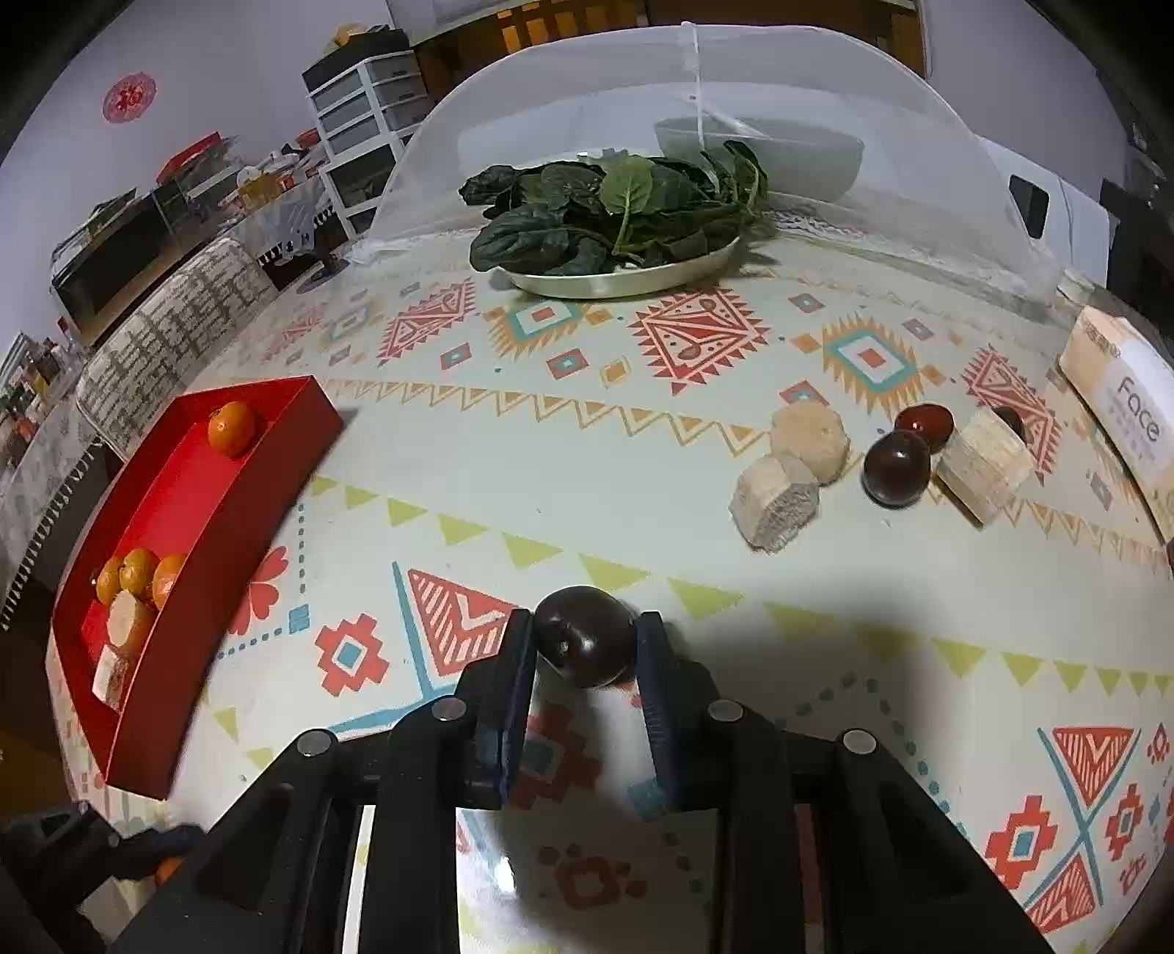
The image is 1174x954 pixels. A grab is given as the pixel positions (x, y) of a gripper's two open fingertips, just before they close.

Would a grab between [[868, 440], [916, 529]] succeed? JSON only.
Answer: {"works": true}

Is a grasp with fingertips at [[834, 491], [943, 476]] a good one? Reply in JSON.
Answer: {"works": true}

